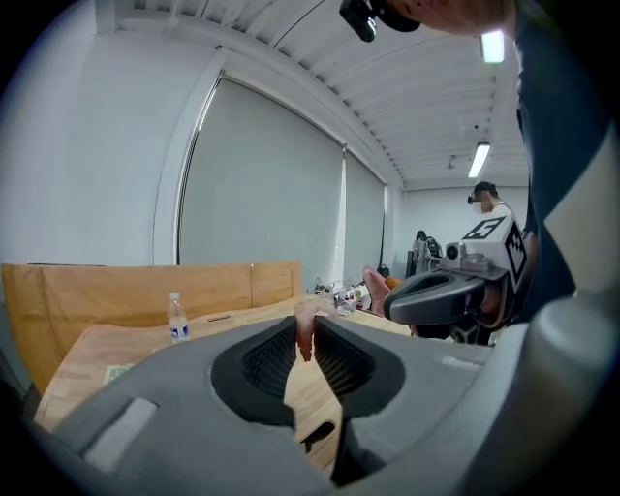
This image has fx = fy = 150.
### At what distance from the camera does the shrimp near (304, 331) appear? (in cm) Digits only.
10.3

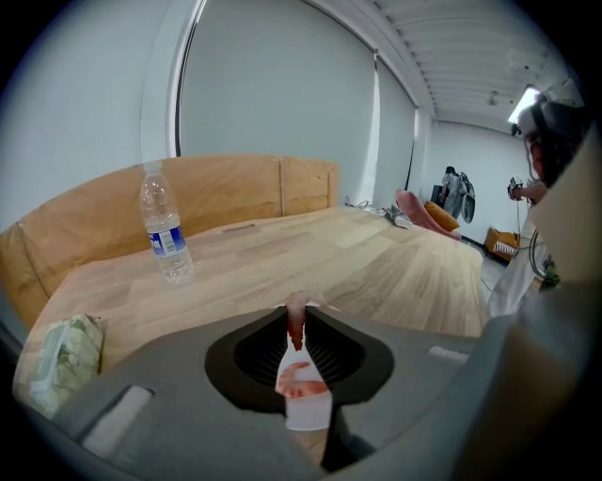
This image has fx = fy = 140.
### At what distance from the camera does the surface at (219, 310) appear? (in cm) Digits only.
19.0

